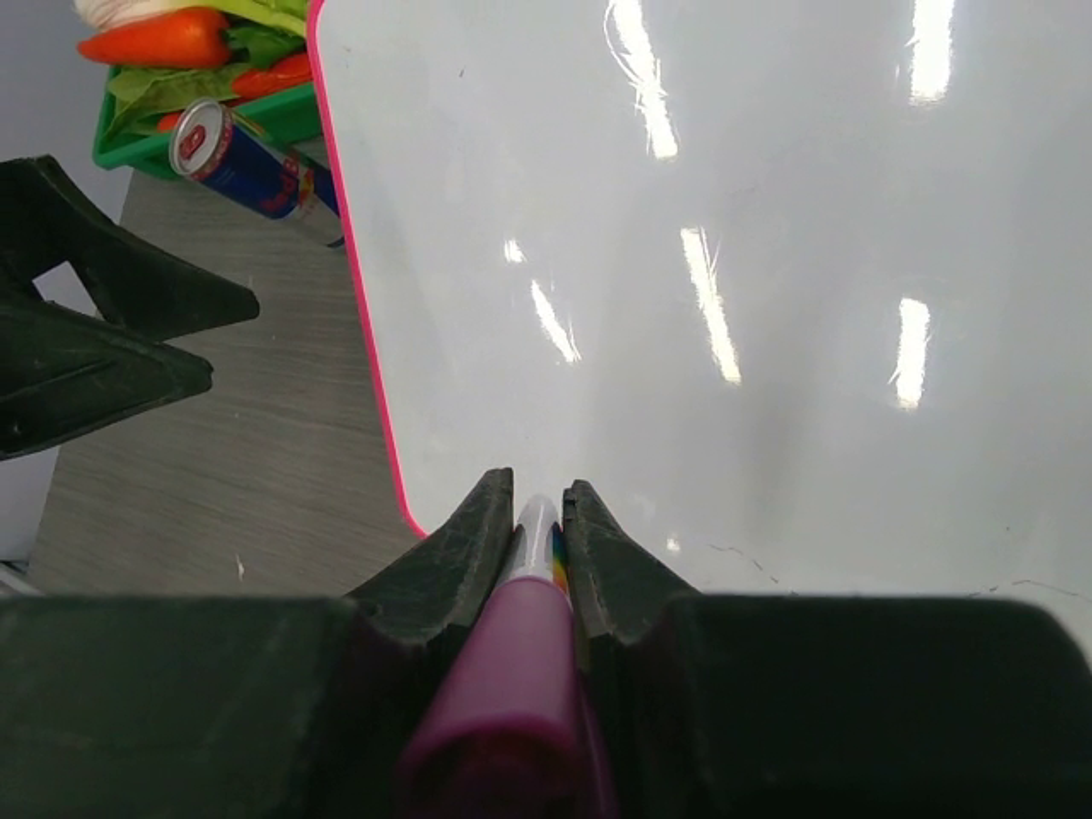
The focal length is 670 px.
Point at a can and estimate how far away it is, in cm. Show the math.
Location: (222, 152)
Edge pixels: (249, 207), (278, 147)
Apparent size = sqrt((278 - 249)^2 + (207 - 147)^2) = 67 px
Real size: about 4.4 cm
Depth = focal length * real size / apparent size = 670 * 4.4 / 67 = 44.0 cm
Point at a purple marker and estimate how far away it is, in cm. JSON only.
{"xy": [505, 743], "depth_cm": 5.7}
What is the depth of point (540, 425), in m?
0.328
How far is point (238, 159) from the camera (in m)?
0.417
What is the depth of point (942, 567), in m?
0.250
